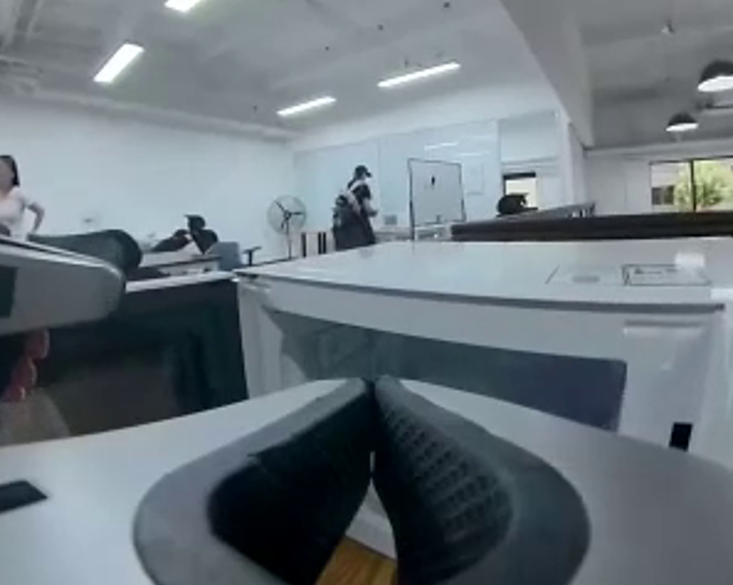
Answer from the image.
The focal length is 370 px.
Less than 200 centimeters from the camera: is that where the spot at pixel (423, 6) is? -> no
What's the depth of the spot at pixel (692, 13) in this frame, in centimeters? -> 359.7 centimeters
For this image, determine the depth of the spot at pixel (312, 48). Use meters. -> 5.914 meters
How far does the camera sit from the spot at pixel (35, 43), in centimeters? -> 409.3 centimeters
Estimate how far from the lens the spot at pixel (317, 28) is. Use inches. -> 202.2 inches
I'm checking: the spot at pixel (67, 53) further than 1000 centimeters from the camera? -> no
